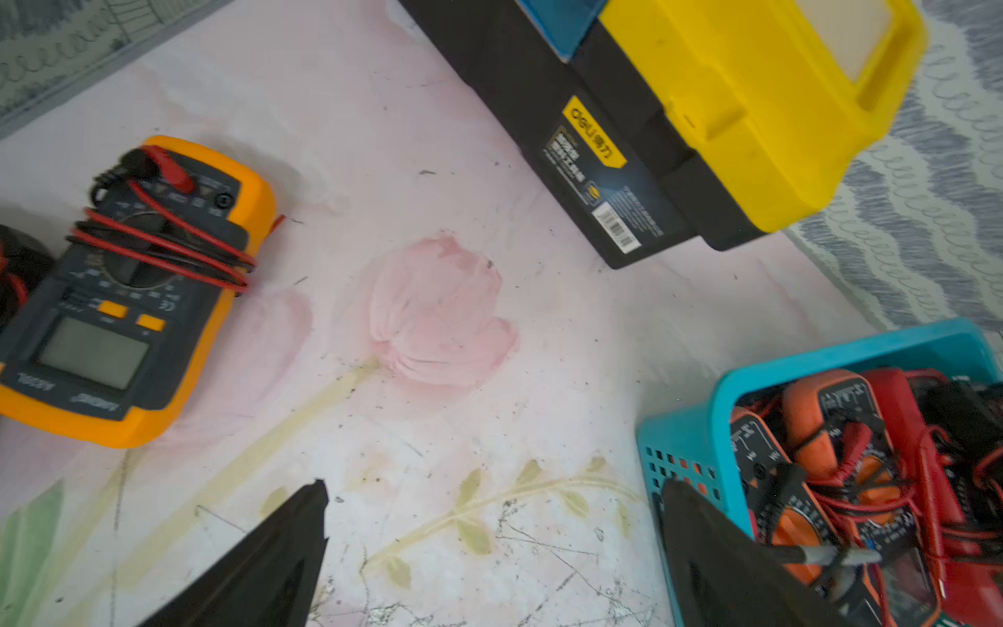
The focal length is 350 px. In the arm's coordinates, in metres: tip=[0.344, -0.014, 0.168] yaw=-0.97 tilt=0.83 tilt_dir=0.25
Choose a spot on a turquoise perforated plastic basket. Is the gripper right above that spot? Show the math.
Turquoise perforated plastic basket: pixel (690, 429)
Spot straight below the gripper: (413, 455)
Error right in the image ~ 0.162 m
Error up in the image ~ 0.015 m
Image right, in the arm's axes = (cos(yaw), sin(yaw)) = (cos(-0.97), sin(-0.97)) = (0.565, -0.825)
Image up, in the arm's axes = (-sin(yaw), cos(yaw)) = (0.825, 0.565)
Move = error right * image right + error up * image up = 0.162 * (0.565, -0.825) + 0.015 * (0.825, 0.565) = (0.104, -0.125) m
New position = tip + move = (0.344, -0.014) + (0.104, -0.125) = (0.448, -0.139) m
Distance to move = sqrt(0.104**2 + (-0.125)**2) = 0.163 m
Lined up (within 0.02 m)? 0.163 >= 0.02, so no
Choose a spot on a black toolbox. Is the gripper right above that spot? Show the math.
Black toolbox: pixel (760, 120)
Spot straight below the gripper: (413, 455)
Error right in the image ~ 0.129 m
Error up in the image ~ 0.148 m
Image right, in the arm's axes = (cos(yaw), sin(yaw)) = (cos(-0.97), sin(-0.97)) = (0.565, -0.825)
Image up, in the arm's axes = (-sin(yaw), cos(yaw)) = (0.825, 0.565)
Move = error right * image right + error up * image up = 0.129 * (0.565, -0.825) + 0.148 * (0.825, 0.565) = (0.195, -0.023) m
New position = tip + move = (0.344, -0.014) + (0.195, -0.023) = (0.539, -0.037) m
Distance to move = sqrt(0.195**2 + (-0.023)**2) = 0.196 m
Lined up (within 0.02 m)? 0.196 >= 0.02, so no
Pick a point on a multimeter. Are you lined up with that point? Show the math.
Multimeter: pixel (130, 287)
Spot straight below the gripper: (413, 455)
Error right in the image ~ -0.143 m
Error up in the image ~ 0.076 m
Image right, in the arm's axes = (cos(yaw), sin(yaw)) = (cos(-0.97), sin(-0.97)) = (0.565, -0.825)
Image up, in the arm's axes = (-sin(yaw), cos(yaw)) = (0.825, 0.565)
Move = error right * image right + error up * image up = -0.143 * (0.565, -0.825) + 0.076 * (0.825, 0.565) = (-0.018, 0.161) m
New position = tip + move = (0.344, -0.014) + (-0.018, 0.161) = (0.326, 0.147) m
Distance to move = sqrt((-0.018)**2 + 0.161**2) = 0.162 m
Lined up (within 0.02 m)? 0.162 >= 0.02, so no
